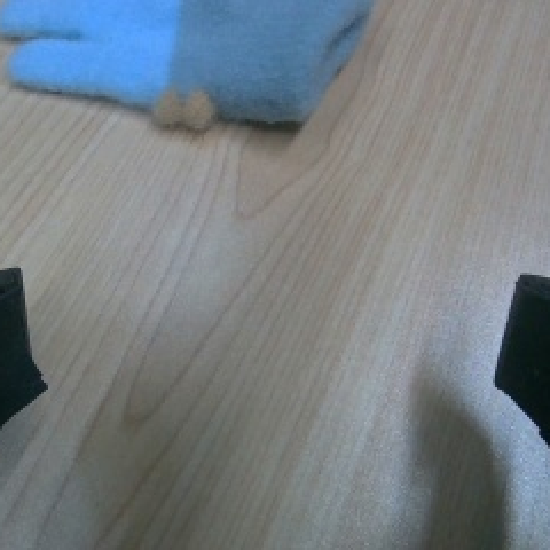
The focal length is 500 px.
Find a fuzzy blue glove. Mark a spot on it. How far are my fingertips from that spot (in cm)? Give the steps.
Where the fingertips would meet: at (260, 308), depth ≈ 11.4 cm
Fuzzy blue glove: at (195, 60), depth ≈ 14.7 cm
Ahead = object depth - fingertip depth = 14.7 - 11.4 = 3.3 cm
Right of the fingertips ≈ -1.6 cm
Down from the fingertips ≈ -7.1 cm
Total distance = √(ahead² + right² + down²) = √(3.3² + (-1.6)² + (-7.1)²) = 8.0 cm
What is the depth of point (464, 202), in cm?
12.8
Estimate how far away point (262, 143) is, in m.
0.144
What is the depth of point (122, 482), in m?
0.103
